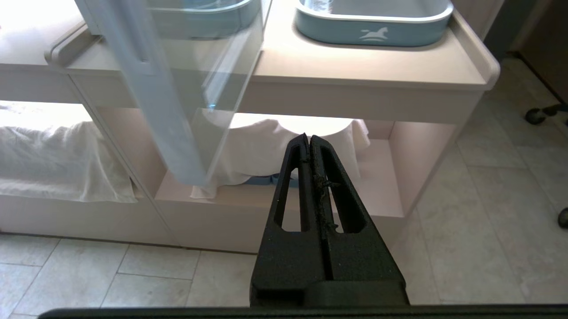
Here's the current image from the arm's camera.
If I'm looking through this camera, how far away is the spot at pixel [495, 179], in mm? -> Roughly 1488mm.
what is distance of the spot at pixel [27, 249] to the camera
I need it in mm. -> Roughly 1282mm.
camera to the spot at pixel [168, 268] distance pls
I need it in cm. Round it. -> Roughly 123cm.
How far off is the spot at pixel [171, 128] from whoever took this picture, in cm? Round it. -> Roughly 28cm.
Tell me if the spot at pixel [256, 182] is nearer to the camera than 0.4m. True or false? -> False.
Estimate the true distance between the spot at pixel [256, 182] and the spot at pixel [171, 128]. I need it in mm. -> Roughly 707mm.
